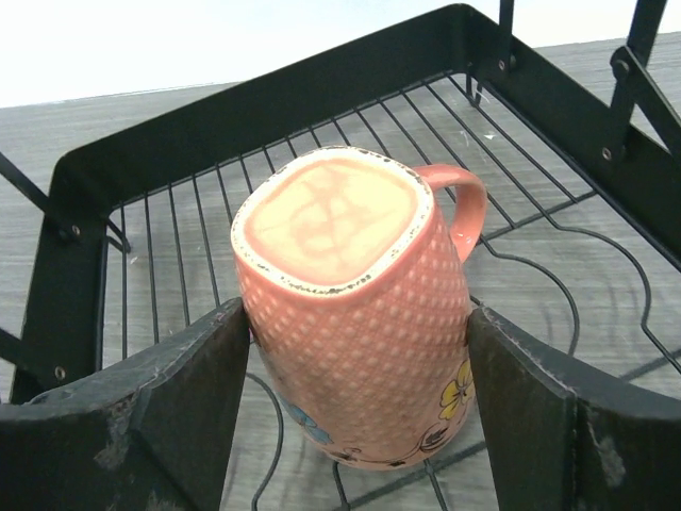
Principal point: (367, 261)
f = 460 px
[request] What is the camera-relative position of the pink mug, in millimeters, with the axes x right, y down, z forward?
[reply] (-4, -3, 114)
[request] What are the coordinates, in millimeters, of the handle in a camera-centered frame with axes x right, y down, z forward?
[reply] (25, -30, 160)
